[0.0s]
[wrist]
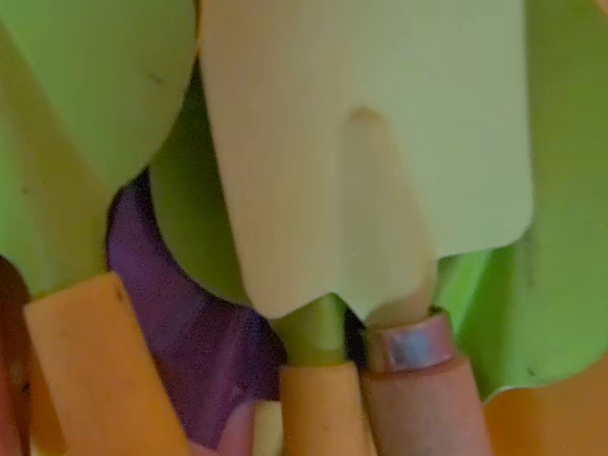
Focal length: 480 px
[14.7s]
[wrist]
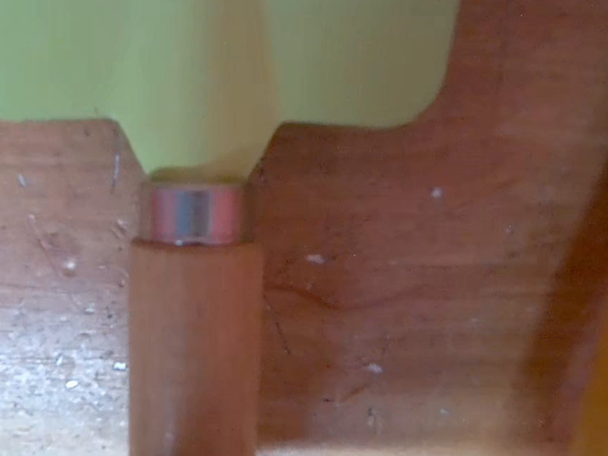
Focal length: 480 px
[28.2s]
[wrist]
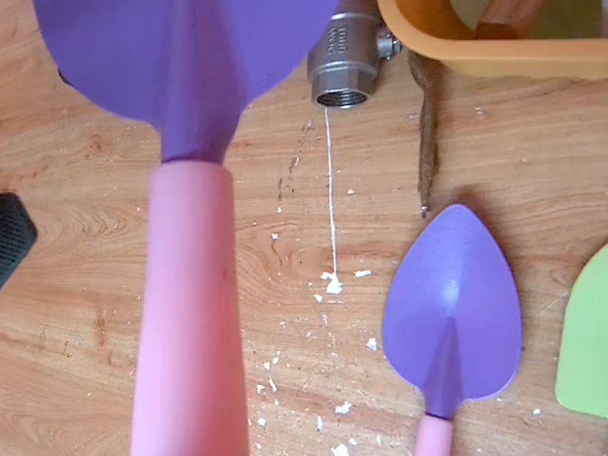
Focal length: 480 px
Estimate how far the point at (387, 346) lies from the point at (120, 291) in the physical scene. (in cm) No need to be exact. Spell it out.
twenty-six centimetres
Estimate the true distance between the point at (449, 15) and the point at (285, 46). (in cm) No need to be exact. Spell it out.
twenty-four centimetres
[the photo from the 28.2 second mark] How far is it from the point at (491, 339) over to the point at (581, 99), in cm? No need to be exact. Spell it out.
thirteen centimetres
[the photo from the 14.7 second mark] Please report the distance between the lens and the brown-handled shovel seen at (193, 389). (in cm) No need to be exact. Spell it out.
seven centimetres
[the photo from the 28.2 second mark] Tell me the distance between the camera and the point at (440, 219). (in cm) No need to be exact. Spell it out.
thirty centimetres
